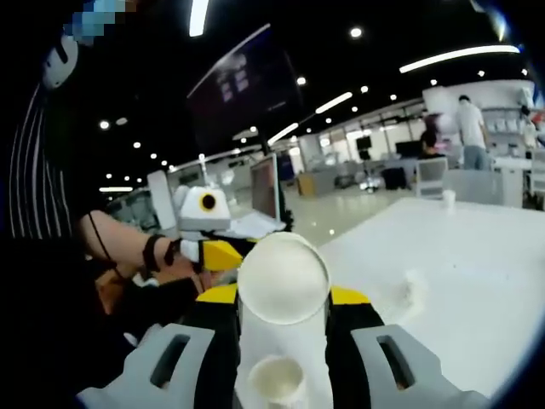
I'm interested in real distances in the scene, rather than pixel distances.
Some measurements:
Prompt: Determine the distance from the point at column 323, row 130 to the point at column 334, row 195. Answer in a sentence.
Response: The estimated distance from the point at column 334, row 195 to the point at column 323, row 130 is 204cm.

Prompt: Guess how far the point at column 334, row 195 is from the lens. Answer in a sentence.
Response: The camera is separated from the point at column 334, row 195 by 499cm.

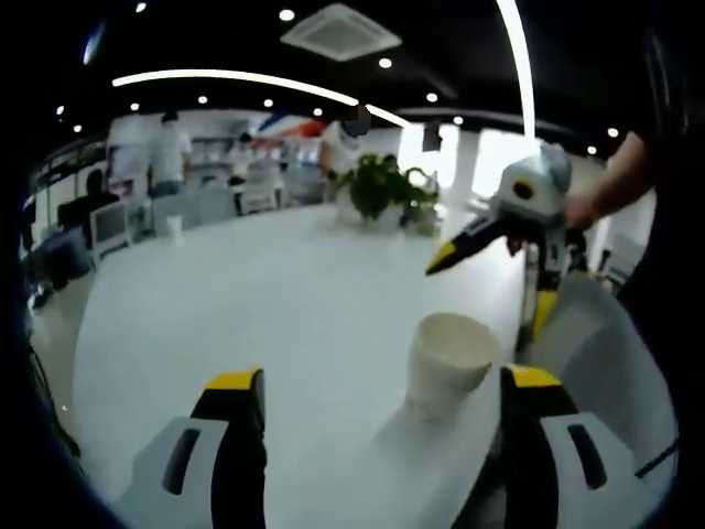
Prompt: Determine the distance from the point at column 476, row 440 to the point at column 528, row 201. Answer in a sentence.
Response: The estimated distance from the point at column 528, row 201 to the point at column 476, row 440 is 26cm.

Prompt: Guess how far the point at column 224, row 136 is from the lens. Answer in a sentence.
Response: The camera is separated from the point at column 224, row 136 by 345cm.

